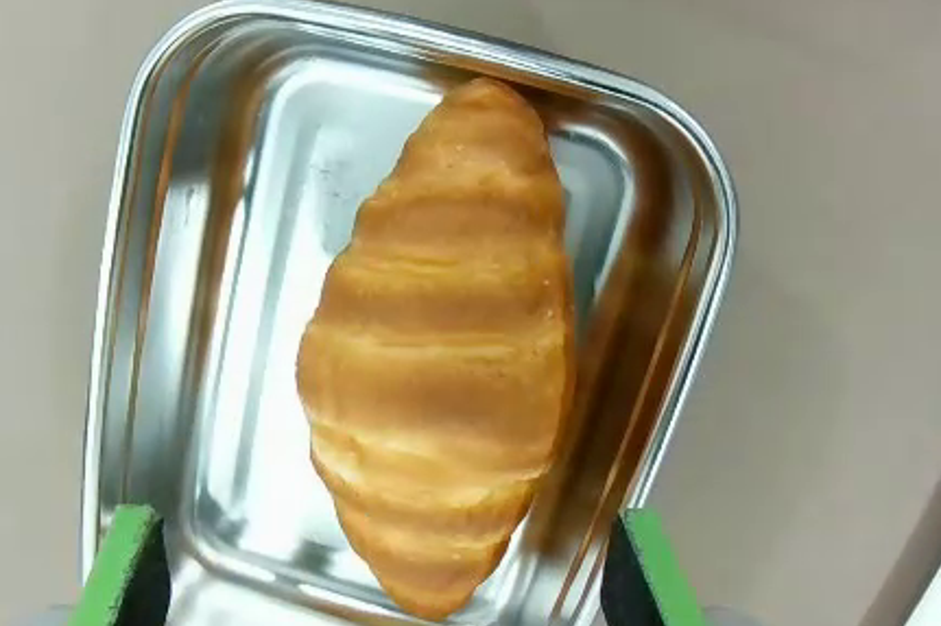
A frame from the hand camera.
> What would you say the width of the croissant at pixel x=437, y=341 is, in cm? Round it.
I'd put it at 7 centimeters.
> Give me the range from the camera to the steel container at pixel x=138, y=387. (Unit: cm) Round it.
Maybe 19 centimeters.
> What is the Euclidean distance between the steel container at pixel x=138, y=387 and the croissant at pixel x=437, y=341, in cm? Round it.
They're about 8 centimeters apart.
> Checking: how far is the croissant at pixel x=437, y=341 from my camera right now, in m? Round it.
Somewhere near 0.18 meters.
